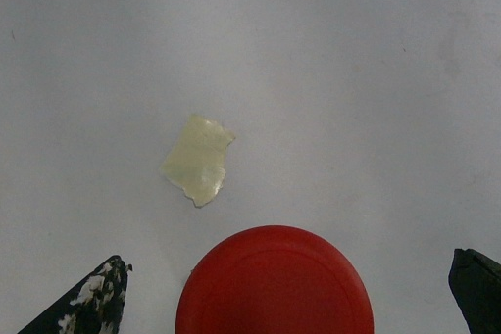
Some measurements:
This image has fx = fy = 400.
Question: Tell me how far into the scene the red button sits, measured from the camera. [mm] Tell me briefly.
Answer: Maybe 73 millimeters.

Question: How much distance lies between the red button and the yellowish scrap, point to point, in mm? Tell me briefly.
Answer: Roughly 89 millimeters in a straight line.

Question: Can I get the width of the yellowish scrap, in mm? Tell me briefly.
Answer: 22 millimeters, roughly.

